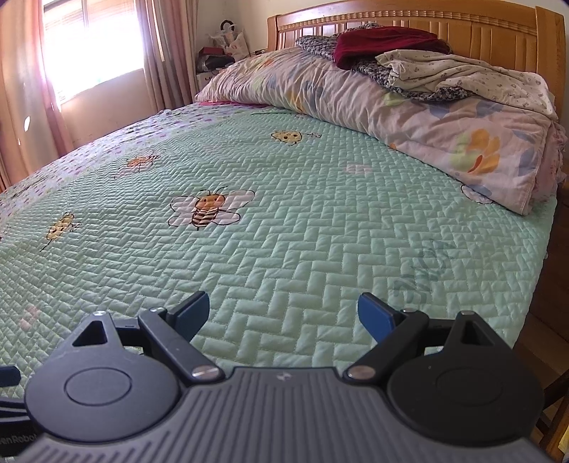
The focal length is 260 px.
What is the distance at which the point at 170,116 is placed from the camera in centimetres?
123.5

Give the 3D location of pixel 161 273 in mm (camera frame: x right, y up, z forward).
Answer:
(-147, -50, 290)

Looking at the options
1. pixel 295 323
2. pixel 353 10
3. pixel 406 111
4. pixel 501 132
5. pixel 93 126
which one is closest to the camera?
pixel 295 323

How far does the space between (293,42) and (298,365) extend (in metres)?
1.747

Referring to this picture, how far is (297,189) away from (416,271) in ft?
0.737

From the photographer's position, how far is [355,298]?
0.238 meters

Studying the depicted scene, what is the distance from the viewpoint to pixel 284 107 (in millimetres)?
919

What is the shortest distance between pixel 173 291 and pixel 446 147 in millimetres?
490

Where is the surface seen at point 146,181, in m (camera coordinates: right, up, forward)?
(-0.310, 0.112, 0.529)

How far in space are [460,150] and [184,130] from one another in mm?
891

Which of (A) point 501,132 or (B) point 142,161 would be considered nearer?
(A) point 501,132

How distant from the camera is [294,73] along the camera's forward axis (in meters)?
0.748

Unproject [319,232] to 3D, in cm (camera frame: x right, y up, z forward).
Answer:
(4.1, -0.1, 32.0)

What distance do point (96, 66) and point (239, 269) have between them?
258.1 centimetres

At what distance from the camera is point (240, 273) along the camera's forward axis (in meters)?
0.277

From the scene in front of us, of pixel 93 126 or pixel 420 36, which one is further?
pixel 93 126

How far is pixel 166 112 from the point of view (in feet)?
4.448

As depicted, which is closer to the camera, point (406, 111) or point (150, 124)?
point (406, 111)

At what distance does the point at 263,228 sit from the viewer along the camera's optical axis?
33.9 centimetres

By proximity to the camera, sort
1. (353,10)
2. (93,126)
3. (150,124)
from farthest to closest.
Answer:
(93,126), (150,124), (353,10)

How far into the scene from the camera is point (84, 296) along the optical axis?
0.264 meters

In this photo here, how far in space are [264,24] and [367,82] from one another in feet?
5.835

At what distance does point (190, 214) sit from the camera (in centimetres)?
39.0
